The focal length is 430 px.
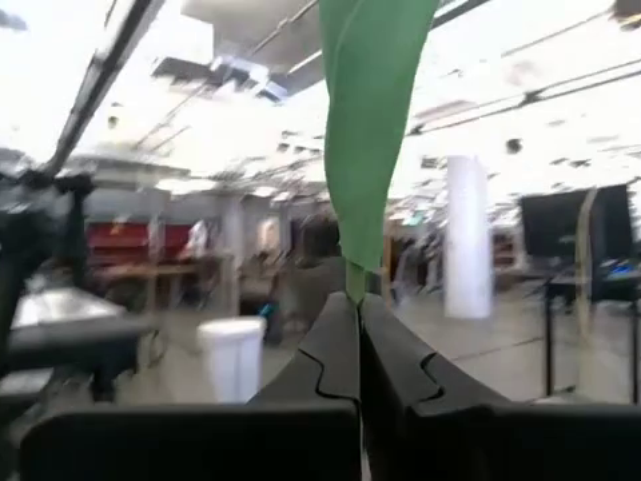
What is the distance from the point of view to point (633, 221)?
2.448 m

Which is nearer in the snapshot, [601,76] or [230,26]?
[230,26]

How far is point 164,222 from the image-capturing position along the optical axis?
5156 millimetres

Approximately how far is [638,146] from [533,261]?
237.4 centimetres

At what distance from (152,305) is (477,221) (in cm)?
394.7

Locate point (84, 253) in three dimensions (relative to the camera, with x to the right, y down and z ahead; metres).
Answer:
(-0.738, 0.040, 1.326)

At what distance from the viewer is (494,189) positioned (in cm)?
483.3

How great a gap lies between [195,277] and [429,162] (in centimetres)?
309.3

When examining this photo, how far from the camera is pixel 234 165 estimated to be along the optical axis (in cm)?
518.4

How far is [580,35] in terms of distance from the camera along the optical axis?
10.824 ft

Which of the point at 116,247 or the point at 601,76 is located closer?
the point at 601,76

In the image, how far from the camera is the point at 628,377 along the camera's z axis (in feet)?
9.192

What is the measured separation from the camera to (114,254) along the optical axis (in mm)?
5076

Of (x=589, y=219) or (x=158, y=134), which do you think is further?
(x=158, y=134)

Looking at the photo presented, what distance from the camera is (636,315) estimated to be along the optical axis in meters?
2.486

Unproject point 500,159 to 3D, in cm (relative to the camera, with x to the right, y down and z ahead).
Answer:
(197.9, -89.0, 476.0)

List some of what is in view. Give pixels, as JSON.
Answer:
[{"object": "green stem", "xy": [365, 120]}]

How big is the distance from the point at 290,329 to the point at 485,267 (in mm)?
2321
